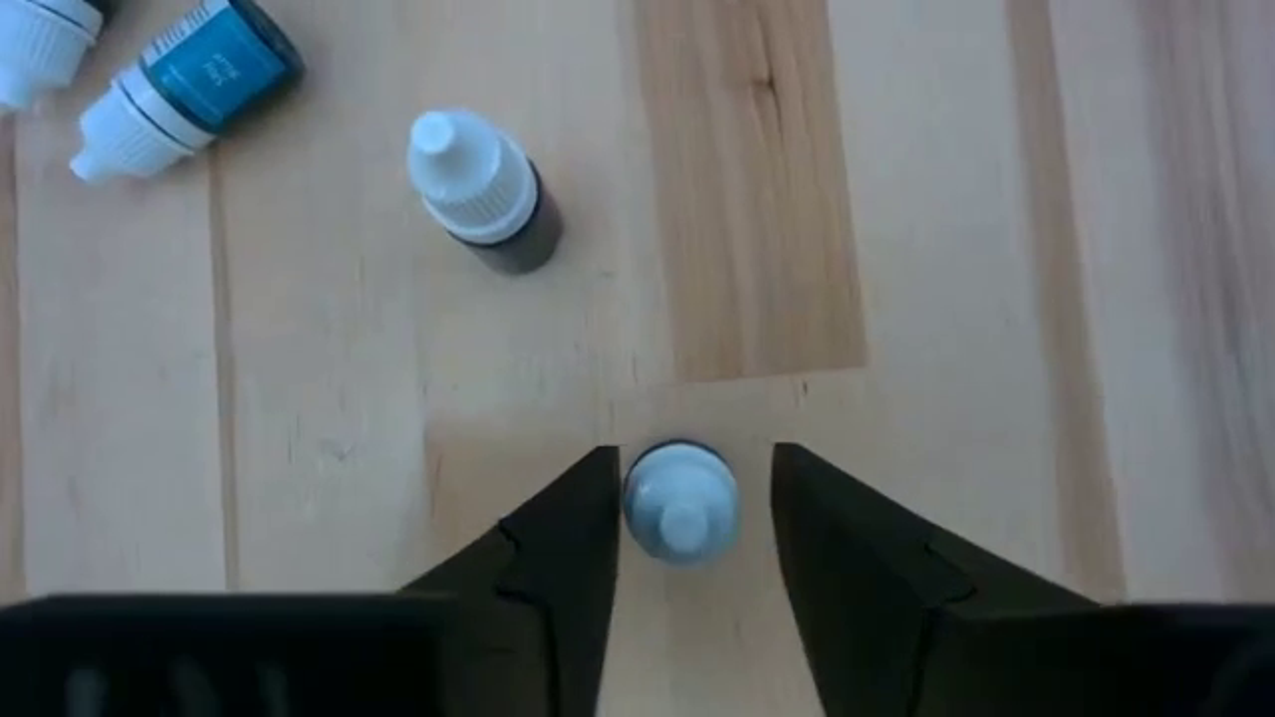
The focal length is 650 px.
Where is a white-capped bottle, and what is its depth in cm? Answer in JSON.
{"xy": [471, 170], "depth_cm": 9.1}
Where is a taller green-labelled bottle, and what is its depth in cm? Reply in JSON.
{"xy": [220, 62], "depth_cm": 12.0}
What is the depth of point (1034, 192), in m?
0.125
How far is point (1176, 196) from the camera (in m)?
0.124
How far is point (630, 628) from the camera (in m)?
0.125
